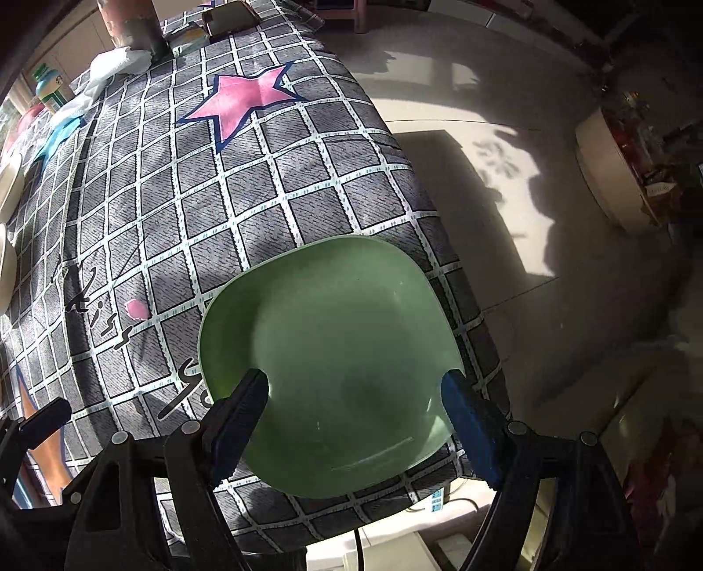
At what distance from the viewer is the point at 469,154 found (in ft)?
2.986

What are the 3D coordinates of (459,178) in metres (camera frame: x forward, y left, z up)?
(0.885, -0.400, 0.440)

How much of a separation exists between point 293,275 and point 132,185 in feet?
0.680

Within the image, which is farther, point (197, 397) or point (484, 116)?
point (484, 116)

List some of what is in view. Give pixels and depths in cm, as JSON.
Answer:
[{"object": "pale green square plate", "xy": [333, 359], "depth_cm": 17.9}, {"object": "checked tablecloth", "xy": [184, 185], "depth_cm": 19.6}]

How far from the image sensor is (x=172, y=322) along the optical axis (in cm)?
18.2

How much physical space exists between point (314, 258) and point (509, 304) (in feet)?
2.905

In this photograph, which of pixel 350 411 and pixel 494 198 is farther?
pixel 494 198

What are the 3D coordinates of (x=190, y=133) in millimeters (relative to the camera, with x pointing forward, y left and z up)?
(201, 163, 165)

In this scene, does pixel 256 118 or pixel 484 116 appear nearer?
pixel 256 118

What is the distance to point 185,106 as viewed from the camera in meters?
0.204

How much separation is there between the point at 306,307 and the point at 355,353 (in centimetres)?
4.5

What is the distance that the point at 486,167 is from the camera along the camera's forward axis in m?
0.911

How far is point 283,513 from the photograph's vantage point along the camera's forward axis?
6.58 inches

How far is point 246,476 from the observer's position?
16.9 centimetres

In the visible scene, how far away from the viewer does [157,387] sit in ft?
0.563

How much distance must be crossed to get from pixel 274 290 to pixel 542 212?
1.215 metres

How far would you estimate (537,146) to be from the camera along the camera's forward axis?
0.990 m
